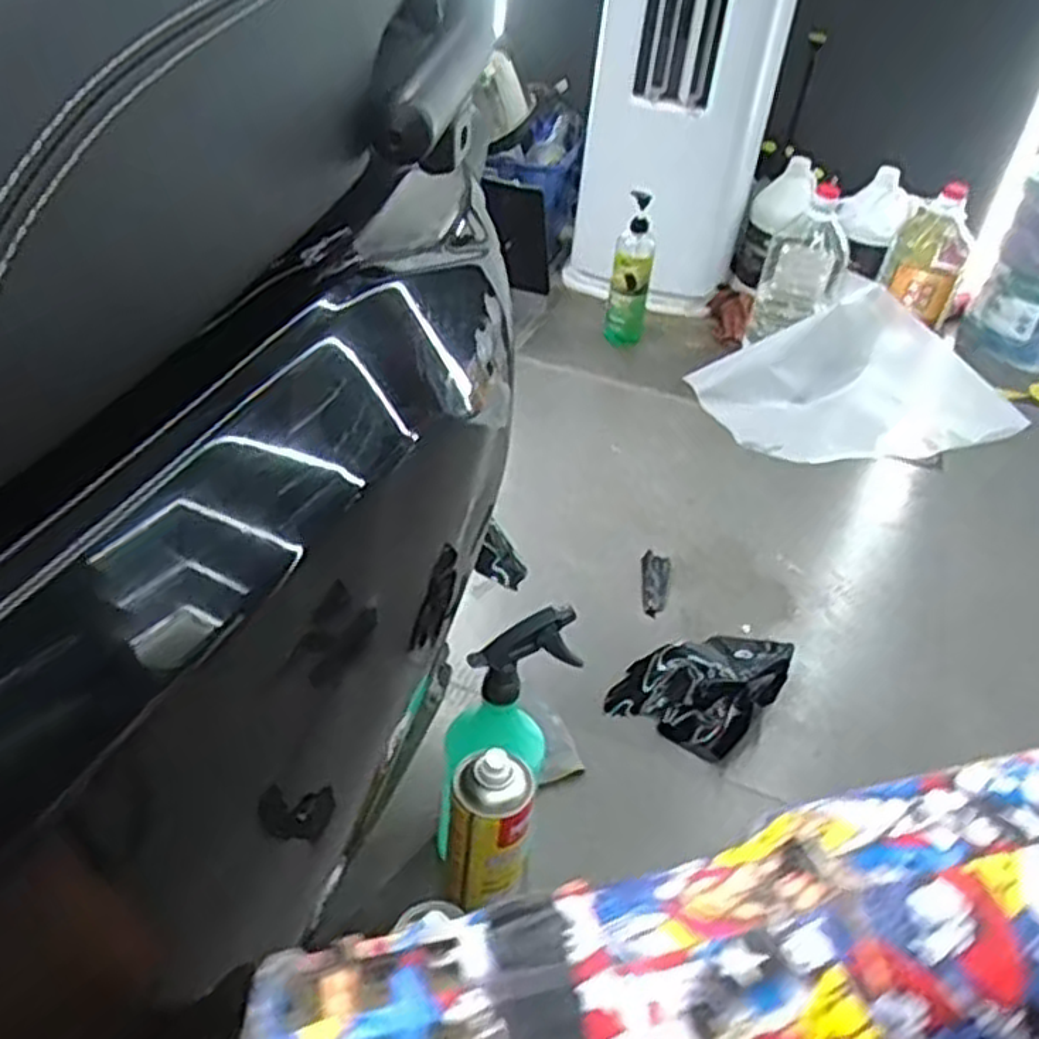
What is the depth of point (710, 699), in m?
1.109
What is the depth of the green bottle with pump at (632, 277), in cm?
179.0
